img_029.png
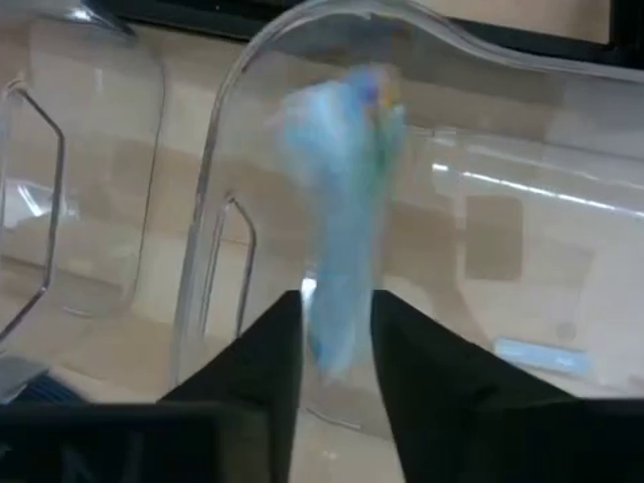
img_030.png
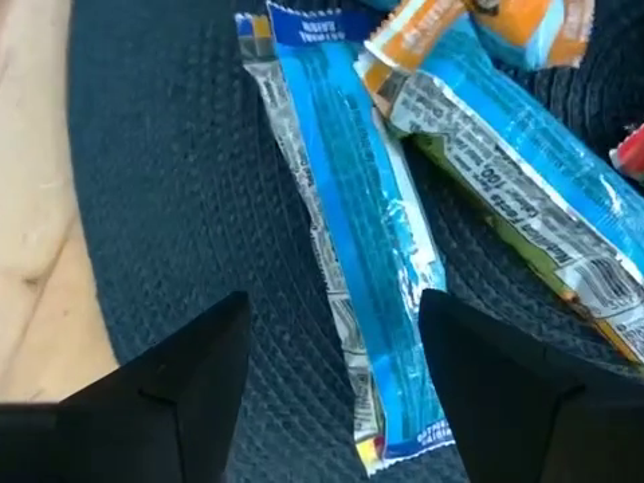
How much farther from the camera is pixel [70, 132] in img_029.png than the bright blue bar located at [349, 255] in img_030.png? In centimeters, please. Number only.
9.5
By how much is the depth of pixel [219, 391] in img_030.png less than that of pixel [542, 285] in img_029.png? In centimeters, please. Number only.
11.0
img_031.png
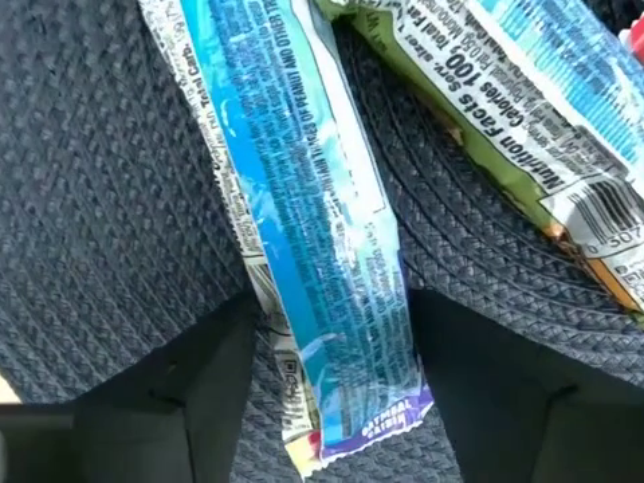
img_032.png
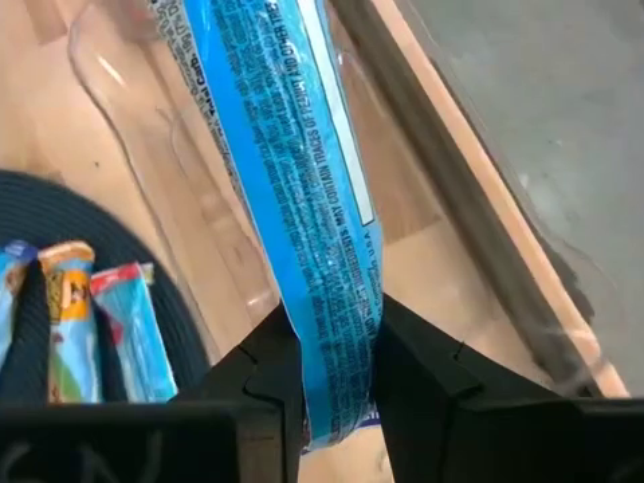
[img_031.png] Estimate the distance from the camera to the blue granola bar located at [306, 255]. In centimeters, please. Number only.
8.3
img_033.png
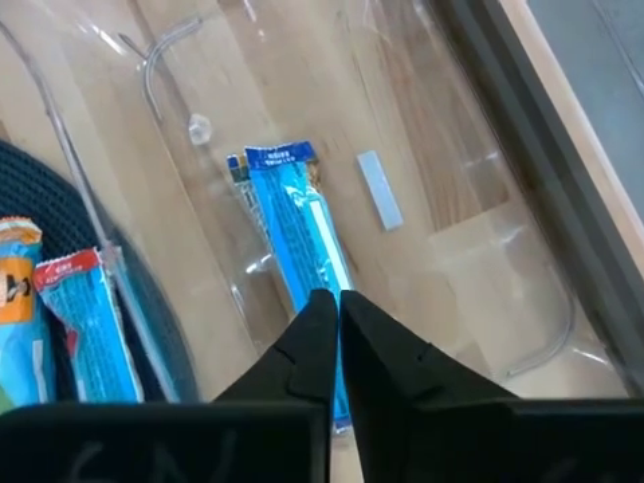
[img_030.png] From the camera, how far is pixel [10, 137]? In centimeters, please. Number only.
13.7
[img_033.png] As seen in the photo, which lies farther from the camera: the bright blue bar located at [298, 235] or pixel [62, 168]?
pixel [62, 168]
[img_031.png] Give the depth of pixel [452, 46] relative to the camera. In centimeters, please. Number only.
7.7
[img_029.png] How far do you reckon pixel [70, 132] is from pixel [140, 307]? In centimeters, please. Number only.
9.6
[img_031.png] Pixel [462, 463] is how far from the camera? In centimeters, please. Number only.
8.6
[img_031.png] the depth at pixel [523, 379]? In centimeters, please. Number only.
6.6
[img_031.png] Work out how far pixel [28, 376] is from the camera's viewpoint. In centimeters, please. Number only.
10.4
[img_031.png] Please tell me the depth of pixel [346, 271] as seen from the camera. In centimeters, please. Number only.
8.6
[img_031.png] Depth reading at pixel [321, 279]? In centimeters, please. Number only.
8.5
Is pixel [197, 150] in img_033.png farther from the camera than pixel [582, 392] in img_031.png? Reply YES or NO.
YES
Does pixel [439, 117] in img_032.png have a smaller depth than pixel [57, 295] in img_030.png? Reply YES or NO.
NO
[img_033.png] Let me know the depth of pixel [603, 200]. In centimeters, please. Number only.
19.5
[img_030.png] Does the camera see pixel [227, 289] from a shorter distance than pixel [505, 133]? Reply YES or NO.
NO
